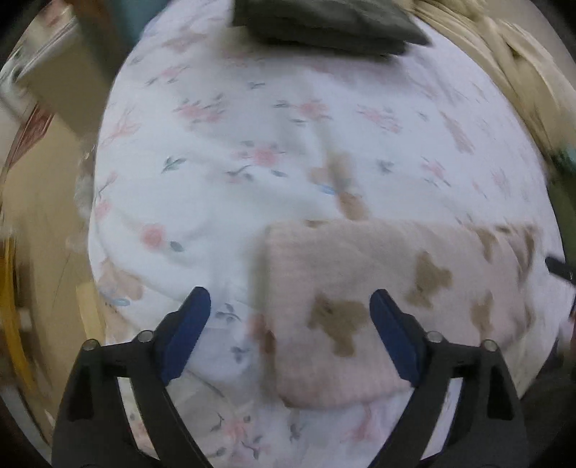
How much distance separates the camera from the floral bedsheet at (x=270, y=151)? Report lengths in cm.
roughly 18.7 cm

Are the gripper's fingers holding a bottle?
No, they aren't.

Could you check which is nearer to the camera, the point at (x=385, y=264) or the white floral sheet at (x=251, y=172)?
the point at (x=385, y=264)

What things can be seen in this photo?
A folded pale cloth with tan bear shapes, a white floral sheet, a dark grey folded cloth and black gripper fingers are in view.

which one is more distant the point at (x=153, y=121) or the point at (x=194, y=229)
the point at (x=153, y=121)

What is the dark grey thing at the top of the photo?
A folded piece of fabric

